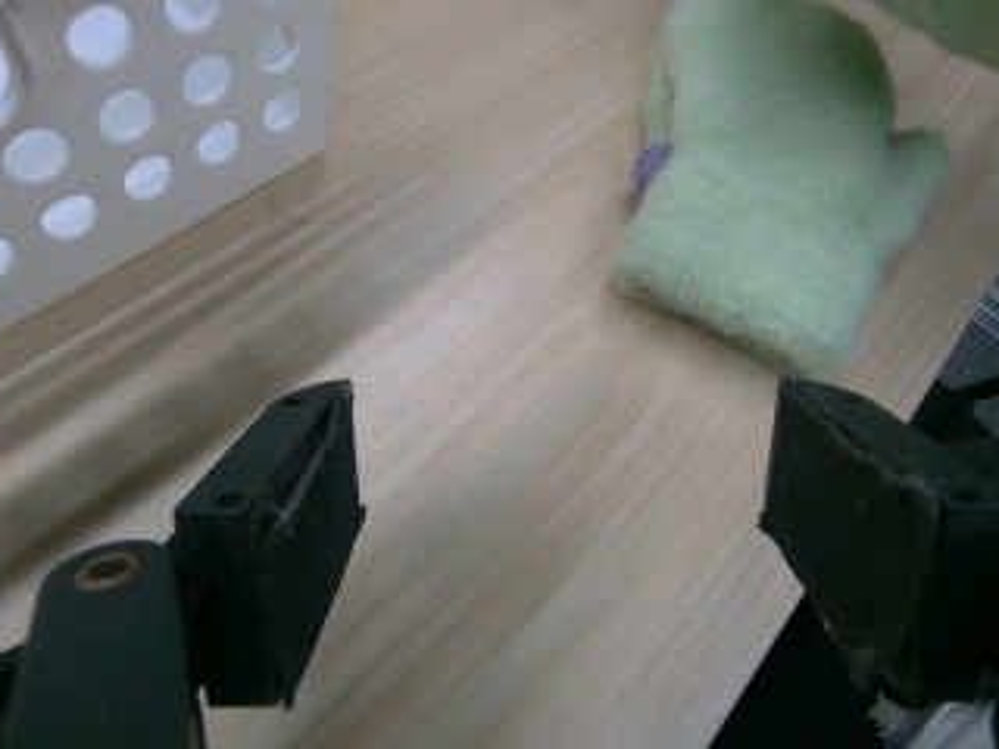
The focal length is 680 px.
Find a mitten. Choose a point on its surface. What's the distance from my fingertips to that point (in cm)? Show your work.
Where the fingertips would meet: pixel (569, 419), depth ≈ 11.4 cm
Mitten: pixel (785, 179), depth ≈ 16.6 cm
Forward = object depth - fingertip depth = 16.6 - 11.4 = 5.2 cm
Right of the fingertips ≈ 5.8 cm
Down from the fingertips ≈ -5.6 cm
Distance = sqrt(forward^2 + right^2 + down^2) = sqrt(5.2^2 + 5.8^2 + (-5.6)^2) = 9.6 cm
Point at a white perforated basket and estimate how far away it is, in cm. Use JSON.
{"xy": [154, 107], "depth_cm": 11.3}
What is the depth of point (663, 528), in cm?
13.9
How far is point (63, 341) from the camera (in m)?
0.130
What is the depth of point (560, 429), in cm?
14.4
